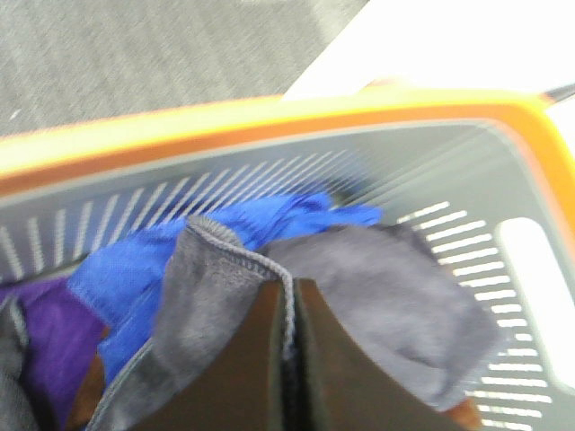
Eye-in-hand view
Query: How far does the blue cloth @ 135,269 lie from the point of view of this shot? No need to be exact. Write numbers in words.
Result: Twenty-eight centimetres.
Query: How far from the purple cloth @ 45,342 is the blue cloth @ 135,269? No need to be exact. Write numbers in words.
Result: Six centimetres.
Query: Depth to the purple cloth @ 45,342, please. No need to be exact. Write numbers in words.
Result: Twenty-six centimetres.
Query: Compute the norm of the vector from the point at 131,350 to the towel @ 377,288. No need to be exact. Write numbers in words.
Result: Fourteen centimetres.
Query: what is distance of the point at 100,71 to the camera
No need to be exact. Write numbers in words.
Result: One hundred nine centimetres.
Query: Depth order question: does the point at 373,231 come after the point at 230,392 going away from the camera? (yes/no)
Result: Yes.
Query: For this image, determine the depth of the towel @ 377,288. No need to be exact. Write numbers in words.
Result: Twenty-six centimetres.
